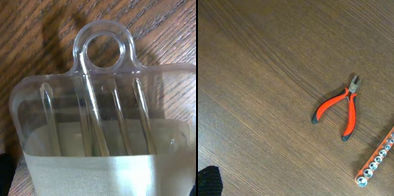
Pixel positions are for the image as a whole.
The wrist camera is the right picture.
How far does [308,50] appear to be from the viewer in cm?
36.6

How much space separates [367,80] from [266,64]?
179 millimetres

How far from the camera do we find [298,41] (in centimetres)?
36.9

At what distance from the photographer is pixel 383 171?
0.327m

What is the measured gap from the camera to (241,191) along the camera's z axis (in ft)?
1.112

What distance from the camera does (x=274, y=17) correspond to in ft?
1.244

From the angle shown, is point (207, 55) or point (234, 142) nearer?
point (234, 142)

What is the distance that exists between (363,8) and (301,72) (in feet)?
0.549

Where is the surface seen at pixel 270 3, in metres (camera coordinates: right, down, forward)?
(-0.046, -0.172, 0.384)

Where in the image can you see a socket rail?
(379, 155)

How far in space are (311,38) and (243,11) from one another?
131 millimetres

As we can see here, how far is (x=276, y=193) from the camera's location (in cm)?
33.5

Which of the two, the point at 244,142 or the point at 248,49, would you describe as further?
the point at 248,49

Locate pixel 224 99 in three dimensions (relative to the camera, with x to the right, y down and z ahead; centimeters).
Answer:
(-12.1, 0.3, 36.2)

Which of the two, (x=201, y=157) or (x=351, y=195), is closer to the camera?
(x=351, y=195)

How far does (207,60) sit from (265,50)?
0.102 metres

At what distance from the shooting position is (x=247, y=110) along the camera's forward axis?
35.7 centimetres

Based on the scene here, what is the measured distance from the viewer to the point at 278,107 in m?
0.354
